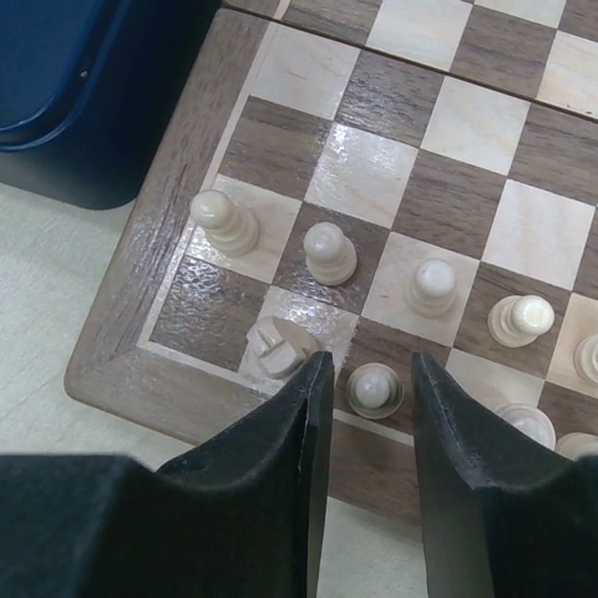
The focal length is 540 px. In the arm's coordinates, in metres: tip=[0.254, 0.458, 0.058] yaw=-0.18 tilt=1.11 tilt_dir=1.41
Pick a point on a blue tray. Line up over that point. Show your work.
Blue tray: pixel (50, 127)
Spot straight below the gripper: (374, 369)
Offset right in the image ≈ -0.092 m
Offset up in the image ≈ 0.066 m
Image right, in the arm's axes = (cos(yaw), sin(yaw)) = (cos(-0.18), sin(-0.18)) = (0.984, -0.179)
Image up, in the arm's axes = (-sin(yaw), cos(yaw)) = (0.179, 0.984)
Move = offset right × image right + offset up × image up = -0.092 × (0.984, -0.179) + 0.066 × (0.179, 0.984) = (-0.079, 0.081) m
Target = tip + move = (0.254, 0.458) + (-0.079, 0.081) = (0.175, 0.539) m
Distance to move = √((-0.079)² + 0.081²) = 0.113 m
Lined up already (within 0.02 m)? 0.113 ≥ 0.02, so no
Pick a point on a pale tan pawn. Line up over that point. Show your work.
Pale tan pawn: pixel (226, 221)
Spot straight below the gripper: (374, 369)
Offset right in the image ≈ -0.042 m
Offset up in the image ≈ 0.039 m
Image right, in the arm's axes = (cos(yaw), sin(yaw)) = (cos(-0.18), sin(-0.18)) = (0.984, -0.179)
Image up, in the arm's axes = (-sin(yaw), cos(yaw)) = (0.179, 0.984)
Move = offset right × image right + offset up × image up = -0.042 × (0.984, -0.179) + 0.039 × (0.179, 0.984) = (-0.034, 0.046) m
Target = tip + move = (0.254, 0.458) + (-0.034, 0.046) = (0.220, 0.504) m
Distance to move = √((-0.034)² + 0.046²) = 0.057 m
Lined up already (within 0.02 m)? 0.057 ≥ 0.02, so no
